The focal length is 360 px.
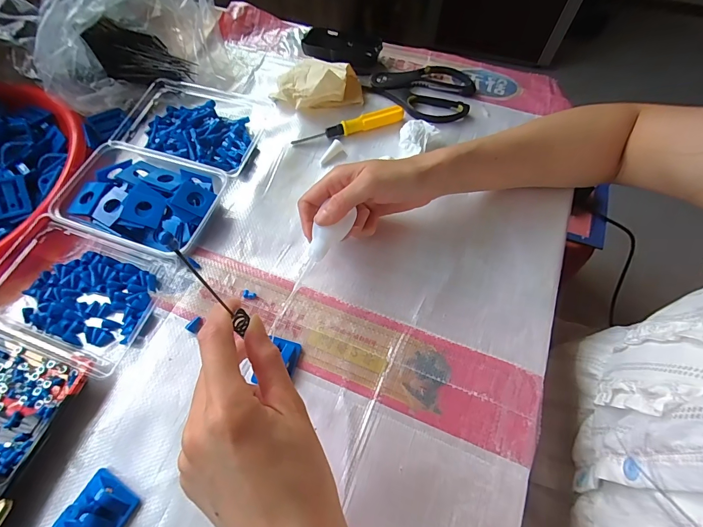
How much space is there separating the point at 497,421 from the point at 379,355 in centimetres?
10.9

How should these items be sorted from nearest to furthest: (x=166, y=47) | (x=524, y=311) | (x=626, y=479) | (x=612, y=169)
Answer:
(x=626, y=479)
(x=524, y=311)
(x=612, y=169)
(x=166, y=47)

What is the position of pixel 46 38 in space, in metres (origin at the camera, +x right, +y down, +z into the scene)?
(-0.370, -0.273, 0.411)

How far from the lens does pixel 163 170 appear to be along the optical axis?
40.7cm

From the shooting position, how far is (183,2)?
1.555ft

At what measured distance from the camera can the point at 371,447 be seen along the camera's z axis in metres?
0.30

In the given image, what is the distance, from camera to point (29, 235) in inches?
14.25

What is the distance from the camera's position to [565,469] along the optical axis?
0.38m

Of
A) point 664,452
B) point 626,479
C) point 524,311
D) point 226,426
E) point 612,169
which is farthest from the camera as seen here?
point 612,169

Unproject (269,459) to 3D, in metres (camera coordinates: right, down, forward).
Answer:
(-0.041, 0.096, 0.179)

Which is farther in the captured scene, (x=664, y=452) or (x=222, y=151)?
(x=222, y=151)

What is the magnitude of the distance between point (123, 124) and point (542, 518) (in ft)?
2.13

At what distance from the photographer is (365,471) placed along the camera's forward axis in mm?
292

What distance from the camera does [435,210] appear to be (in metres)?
0.40

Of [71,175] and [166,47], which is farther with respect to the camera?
[166,47]

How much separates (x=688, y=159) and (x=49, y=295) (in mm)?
609

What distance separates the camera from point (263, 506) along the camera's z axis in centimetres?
17.6

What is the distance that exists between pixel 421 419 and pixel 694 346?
0.20 m

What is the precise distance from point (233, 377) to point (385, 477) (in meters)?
0.17

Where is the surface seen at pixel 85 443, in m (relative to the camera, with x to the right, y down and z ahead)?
(-0.229, 0.154, 0.303)

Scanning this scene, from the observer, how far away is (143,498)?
28.7 centimetres

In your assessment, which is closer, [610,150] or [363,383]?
[363,383]

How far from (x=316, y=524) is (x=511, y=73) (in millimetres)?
567
